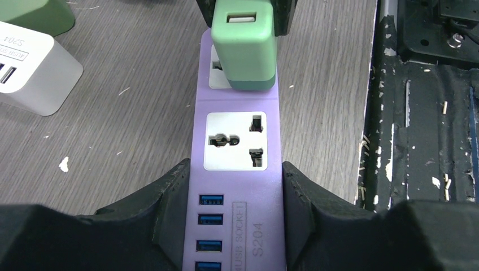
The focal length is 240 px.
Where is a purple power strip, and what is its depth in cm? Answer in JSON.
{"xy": [250, 234], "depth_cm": 11.6}
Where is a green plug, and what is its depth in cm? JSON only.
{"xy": [245, 42], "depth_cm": 10.0}
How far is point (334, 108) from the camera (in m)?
0.174
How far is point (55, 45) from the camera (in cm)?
16.3
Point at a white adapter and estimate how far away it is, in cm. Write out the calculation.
Location: (40, 70)
Edge pixels: (23, 108), (45, 34)
Apparent size = √((45 - 23)² + (108 - 34)²) = 77 px
Actual size ≈ 5.2 cm
Distance from the camera = focal length × actual size / apparent size = 240 × 5.2 / 77 = 16.2 cm
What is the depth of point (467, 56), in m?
0.176
